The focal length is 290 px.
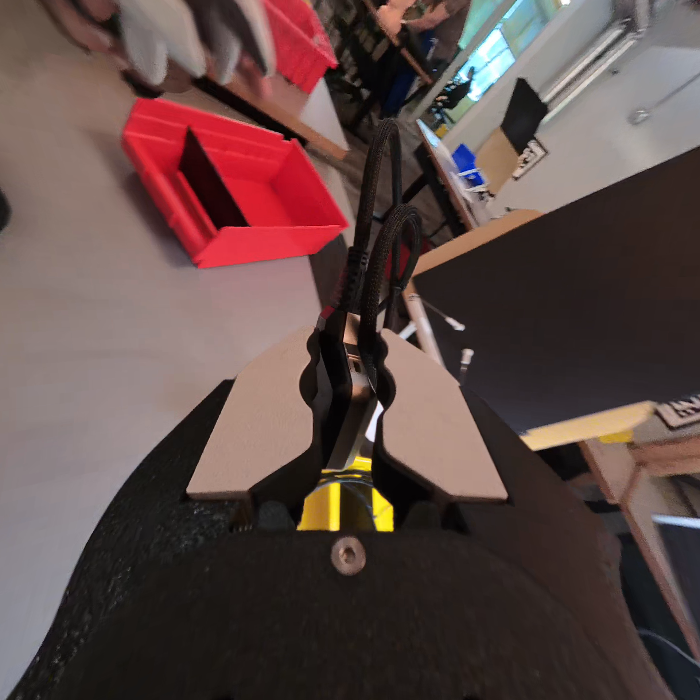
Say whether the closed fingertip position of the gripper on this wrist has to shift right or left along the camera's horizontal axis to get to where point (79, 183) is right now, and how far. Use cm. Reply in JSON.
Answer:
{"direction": "left", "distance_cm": 35.2}

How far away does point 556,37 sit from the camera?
3627mm

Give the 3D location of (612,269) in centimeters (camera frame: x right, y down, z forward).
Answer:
(34.7, -10.6, 38.9)

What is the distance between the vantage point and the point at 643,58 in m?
3.435

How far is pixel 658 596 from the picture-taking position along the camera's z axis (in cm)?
115.0

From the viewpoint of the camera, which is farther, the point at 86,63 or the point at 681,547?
the point at 86,63

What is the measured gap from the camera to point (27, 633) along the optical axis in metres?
0.218

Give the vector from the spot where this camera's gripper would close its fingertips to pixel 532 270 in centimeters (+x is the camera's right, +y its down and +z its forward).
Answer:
(26.7, -10.8, 28.6)

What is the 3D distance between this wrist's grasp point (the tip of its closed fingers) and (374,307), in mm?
19

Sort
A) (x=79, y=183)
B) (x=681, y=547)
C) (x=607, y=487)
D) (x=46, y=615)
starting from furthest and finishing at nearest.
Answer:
(x=607, y=487) > (x=79, y=183) > (x=681, y=547) > (x=46, y=615)

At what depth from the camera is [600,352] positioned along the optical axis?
0.374 m

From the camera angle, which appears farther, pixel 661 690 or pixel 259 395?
pixel 259 395

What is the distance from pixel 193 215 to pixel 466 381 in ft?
1.655

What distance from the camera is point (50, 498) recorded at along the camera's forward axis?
254 millimetres

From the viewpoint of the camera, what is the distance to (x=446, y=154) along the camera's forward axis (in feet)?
6.949

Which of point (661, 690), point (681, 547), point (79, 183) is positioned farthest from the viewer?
point (79, 183)

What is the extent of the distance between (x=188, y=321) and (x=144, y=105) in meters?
0.287

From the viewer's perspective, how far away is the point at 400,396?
0.090 m

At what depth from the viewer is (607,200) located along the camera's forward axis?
0.407 m

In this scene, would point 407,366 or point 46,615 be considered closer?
point 407,366

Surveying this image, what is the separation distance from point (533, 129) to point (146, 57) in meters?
2.010

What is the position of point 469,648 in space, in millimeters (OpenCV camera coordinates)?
(16, 41, 40)

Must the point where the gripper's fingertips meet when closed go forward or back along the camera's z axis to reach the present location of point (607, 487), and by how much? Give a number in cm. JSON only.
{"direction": "forward", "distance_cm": 105.3}

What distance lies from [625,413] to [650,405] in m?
0.026

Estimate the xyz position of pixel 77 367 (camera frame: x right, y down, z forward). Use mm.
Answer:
(-280, 18, 302)

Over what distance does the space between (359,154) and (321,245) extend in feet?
9.928

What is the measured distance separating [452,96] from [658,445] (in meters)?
5.341
